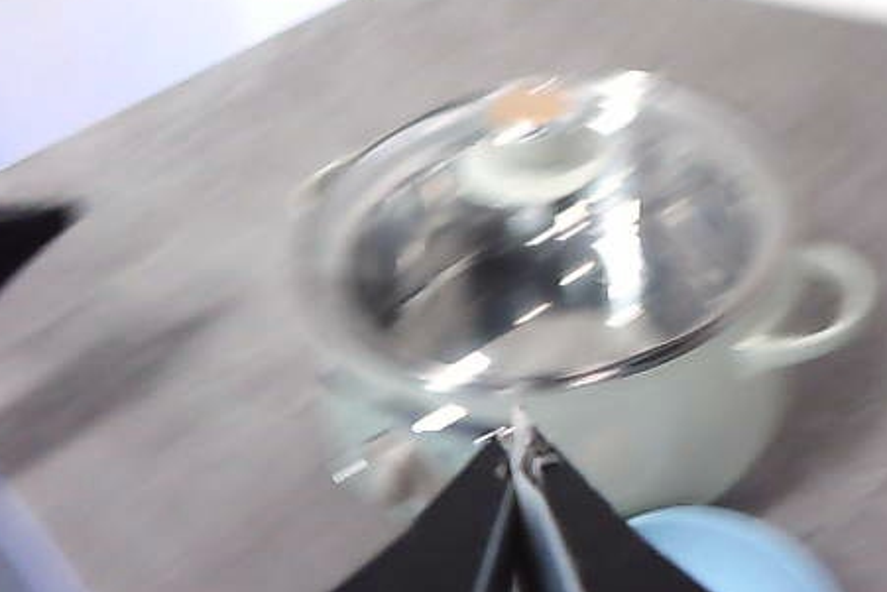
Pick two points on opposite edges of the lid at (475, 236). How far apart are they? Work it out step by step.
Physical span ≈ 22.8 cm
Opposite edges: (304, 250), (784, 213)
Span in the image = sqrt((784 - 304)^2 + (250 - 213)^2) = 481 px
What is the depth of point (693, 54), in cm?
80.5
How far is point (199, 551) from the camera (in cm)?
47.4
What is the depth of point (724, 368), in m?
0.372
